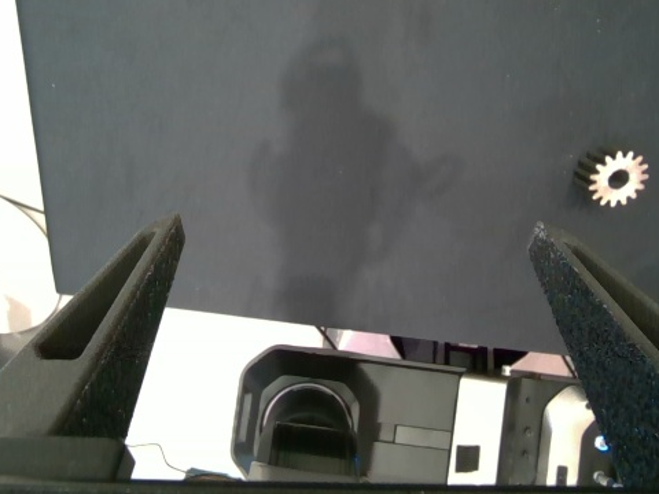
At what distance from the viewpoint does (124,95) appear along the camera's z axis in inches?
13.24

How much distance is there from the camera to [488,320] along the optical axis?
16.06 inches

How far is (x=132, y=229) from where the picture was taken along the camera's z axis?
1.237ft

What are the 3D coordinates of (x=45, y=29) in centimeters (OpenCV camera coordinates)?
(-20.8, -16.0, 31.9)

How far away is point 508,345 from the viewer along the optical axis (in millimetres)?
418

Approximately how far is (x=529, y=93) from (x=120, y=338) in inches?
13.41

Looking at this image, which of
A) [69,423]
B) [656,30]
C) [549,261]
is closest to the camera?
[69,423]

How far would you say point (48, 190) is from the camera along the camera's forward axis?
366mm

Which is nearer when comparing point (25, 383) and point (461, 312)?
point (25, 383)

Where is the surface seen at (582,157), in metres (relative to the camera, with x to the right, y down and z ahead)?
(0.198, -0.071, 0.351)

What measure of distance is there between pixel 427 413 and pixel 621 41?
0.37 metres

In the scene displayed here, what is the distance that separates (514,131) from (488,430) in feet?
1.02

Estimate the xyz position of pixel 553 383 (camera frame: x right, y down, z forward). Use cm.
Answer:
(25.2, 15.3, 50.3)

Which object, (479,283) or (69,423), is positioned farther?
(479,283)

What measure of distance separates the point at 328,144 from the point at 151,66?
14.5 centimetres

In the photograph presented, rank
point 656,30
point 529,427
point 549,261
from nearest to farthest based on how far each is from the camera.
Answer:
point 549,261, point 656,30, point 529,427

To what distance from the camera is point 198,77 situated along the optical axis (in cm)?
33.1

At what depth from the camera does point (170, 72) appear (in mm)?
330

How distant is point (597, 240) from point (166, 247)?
14.79 inches

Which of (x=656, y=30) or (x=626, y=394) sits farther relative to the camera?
(x=656, y=30)

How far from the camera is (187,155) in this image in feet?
1.16

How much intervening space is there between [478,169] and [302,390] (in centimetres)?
26.5

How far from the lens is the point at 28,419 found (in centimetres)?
6.4
